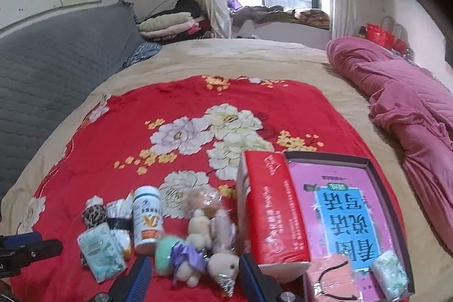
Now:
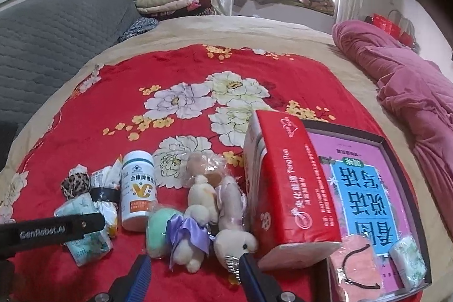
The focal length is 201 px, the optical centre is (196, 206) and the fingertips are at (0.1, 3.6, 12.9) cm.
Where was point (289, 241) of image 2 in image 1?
[263, 262]
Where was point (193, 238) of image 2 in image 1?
[192, 260]
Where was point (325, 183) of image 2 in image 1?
[299, 213]
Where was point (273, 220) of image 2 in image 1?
[252, 246]
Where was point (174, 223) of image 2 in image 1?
[177, 249]
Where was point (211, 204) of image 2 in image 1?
[206, 233]
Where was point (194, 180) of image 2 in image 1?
[193, 214]
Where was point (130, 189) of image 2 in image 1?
[141, 220]
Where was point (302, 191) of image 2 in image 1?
[277, 222]
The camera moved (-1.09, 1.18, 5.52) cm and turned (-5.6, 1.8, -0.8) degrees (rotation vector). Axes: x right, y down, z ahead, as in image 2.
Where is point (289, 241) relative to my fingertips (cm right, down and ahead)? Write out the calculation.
Same point in image 1: (263, 262)
Lens distortion: small
With the camera's turn undone = (263, 262) rotated by (5.6, -1.8, 0.8) degrees = (254, 242)
Parallax in x = 254 - 289 = -35 px
Pixels from centre = 254 - 196 = 58 px
Depth = (focal length * move right - pixels from centre * move ahead) / parallax = (201 * (-1.09) - 58 * 5.52) / (-35) = (-219.09 - 320.16) / (-35) = -539.25 / (-35) = 15.4 cm
Right of the camera ~ 7.8 cm
Down from the camera ~ 3.0 cm
Offset = (right, down, depth) - fingertips = (7.8, 3.0, 15.4) - (0.1, 3.6, 12.9) = (7.7, -0.6, 2.5) cm
If I closed now, would that point be between the fingertips? no
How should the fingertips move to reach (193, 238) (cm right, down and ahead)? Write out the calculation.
Same point in image 1: (192, 260)
Lens distortion: small
With the camera's turn undone = (192, 260) rotated by (5.6, -1.8, 0.8) degrees = (185, 239)
Parallax in x = 185 - 193 = -8 px, too small to triangulate
Depth by eye ~ 18.2 cm
Right of the camera = (x - centre x) * depth / focal length = (193 - 196) * 18.2 / 201 = -0.3 cm
Down from the camera = (y - centre y) * depth / focal length = (238 - 206) * 18.2 / 201 = 2.9 cm
Offset = (right, down, depth) - fingertips = (-0.3, 2.9, 18.2) - (0.1, 3.6, 12.9) = (-0.4, -0.7, 5.3) cm
If I closed now, would that point be between the fingertips? no
